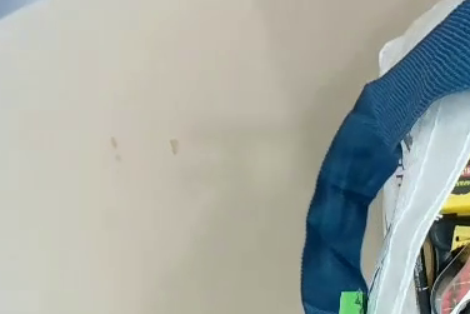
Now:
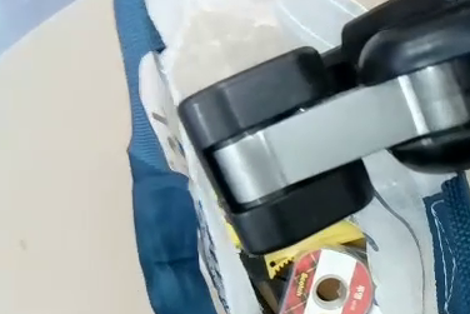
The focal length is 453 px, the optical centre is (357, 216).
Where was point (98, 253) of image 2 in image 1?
[269, 177]
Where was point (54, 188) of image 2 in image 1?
[233, 95]
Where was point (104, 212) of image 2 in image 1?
[289, 136]
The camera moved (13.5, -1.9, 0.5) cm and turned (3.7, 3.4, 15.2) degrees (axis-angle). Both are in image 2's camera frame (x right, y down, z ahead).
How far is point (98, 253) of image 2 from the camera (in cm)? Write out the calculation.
Match in image 1: (269, 177)
Lens distortion: too large to triangulate
Depth ≈ 36.0 cm
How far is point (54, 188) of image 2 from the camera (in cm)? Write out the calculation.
Match in image 1: (233, 95)
Lens distortion: too large to triangulate
Depth ≈ 35.3 cm
